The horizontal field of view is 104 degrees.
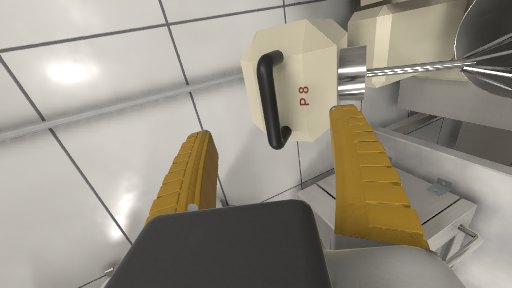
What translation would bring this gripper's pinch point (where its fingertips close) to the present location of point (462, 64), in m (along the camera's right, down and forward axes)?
(0.248, -0.092, 0.083)

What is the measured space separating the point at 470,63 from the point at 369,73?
109 millimetres

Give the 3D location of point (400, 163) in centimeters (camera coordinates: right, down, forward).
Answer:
(54.0, 7.3, 75.1)

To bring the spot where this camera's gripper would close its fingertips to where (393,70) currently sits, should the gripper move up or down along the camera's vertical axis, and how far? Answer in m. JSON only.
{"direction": "up", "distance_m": 0.096}

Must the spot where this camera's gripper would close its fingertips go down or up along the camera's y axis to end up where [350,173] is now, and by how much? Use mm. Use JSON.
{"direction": "down", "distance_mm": 20}

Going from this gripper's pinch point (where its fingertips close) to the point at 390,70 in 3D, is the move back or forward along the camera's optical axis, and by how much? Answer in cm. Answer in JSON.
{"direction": "forward", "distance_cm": 11.6}

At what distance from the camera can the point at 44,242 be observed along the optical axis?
500 mm

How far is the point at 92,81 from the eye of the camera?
42.7 centimetres

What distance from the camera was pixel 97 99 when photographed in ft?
1.448

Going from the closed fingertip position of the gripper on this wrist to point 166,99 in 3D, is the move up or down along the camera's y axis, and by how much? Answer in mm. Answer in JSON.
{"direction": "up", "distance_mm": 102}

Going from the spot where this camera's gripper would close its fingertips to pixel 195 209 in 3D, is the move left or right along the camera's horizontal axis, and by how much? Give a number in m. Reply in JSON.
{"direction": "left", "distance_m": 0.024}

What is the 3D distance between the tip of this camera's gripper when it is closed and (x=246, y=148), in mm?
473

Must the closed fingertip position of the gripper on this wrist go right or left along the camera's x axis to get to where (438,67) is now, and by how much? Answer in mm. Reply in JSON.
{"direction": "right", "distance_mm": 227}

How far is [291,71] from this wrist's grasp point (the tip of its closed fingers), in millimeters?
118

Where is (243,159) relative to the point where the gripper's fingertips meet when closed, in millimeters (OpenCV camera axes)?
(-52, 58, 480)

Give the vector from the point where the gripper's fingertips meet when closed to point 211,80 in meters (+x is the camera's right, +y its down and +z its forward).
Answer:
(-0.123, -0.151, 0.334)

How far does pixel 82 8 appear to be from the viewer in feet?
1.255

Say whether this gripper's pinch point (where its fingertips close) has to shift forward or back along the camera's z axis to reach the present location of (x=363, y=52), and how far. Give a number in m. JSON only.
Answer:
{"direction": "forward", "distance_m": 0.105}
